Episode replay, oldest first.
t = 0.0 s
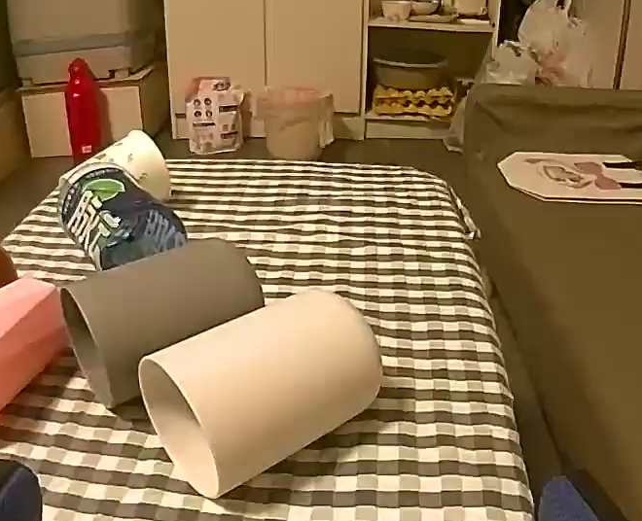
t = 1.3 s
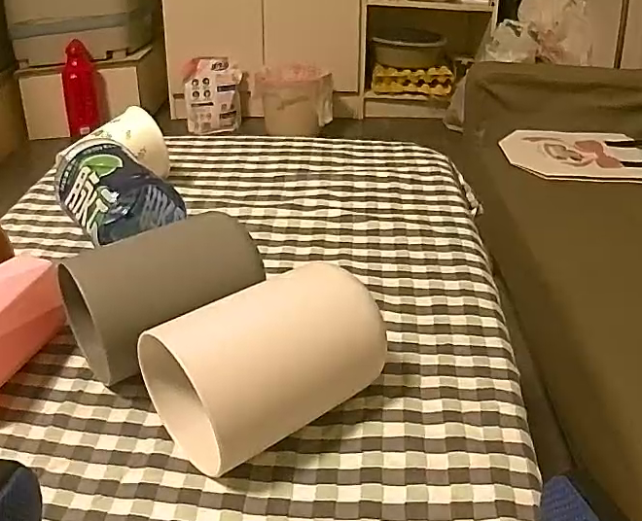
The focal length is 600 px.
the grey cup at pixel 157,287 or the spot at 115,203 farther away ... the spot at 115,203
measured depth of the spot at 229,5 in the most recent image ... 1.930 metres
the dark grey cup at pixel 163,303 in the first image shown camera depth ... 0.299 metres
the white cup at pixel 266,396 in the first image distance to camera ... 0.247 metres
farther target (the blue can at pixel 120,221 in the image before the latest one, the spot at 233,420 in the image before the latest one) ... the blue can at pixel 120,221 in the image before the latest one
